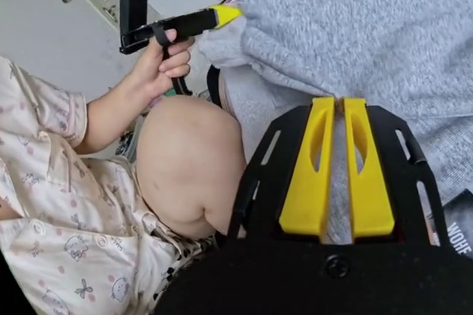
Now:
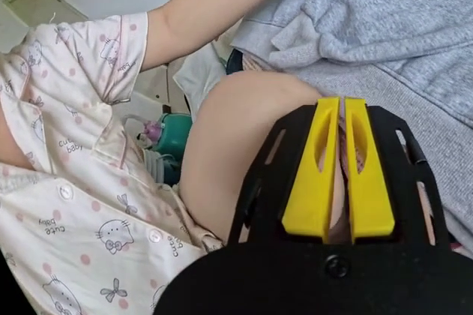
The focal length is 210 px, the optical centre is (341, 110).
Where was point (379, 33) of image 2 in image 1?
hidden
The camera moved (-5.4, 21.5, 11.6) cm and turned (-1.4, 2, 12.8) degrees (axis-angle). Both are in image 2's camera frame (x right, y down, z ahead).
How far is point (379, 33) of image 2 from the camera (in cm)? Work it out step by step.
Same point in image 1: hidden, so can't triangulate
Depth ≈ 38.1 cm
